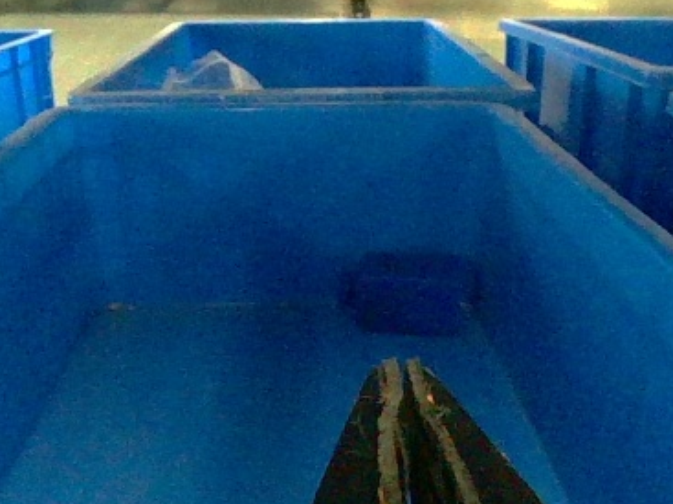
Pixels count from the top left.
how far away is the spot at <186, 446> from the camera in this shot
Use a full sentence.
The distance between the lens and the spot at <186, 446> is 43.1 centimetres.

Tell which is farther away: the spot at <59, 178> or the spot at <209, 30>. Use a full sentence.
Looking at the spot at <59, 178> and the spot at <209, 30>, the one further back is the spot at <209, 30>.

What's the distance to the spot at <92, 154> from the camera position? Use a full sentence.
In camera coordinates, the spot at <92, 154> has a depth of 52.5 centimetres.

Please tell me the depth of the spot at <512, 189> as seen from the camera. Use a full sentence.
The picture puts the spot at <512, 189> at a depth of 46.8 centimetres.

Depth of the spot at <547, 44> from the viewer? Use a full sentence.
Along the camera's viewing axis, the spot at <547, 44> is 79.4 centimetres out.

What's the range from the camera to the spot at <92, 374>? Use a full sentence.
The camera is separated from the spot at <92, 374> by 48.9 centimetres.

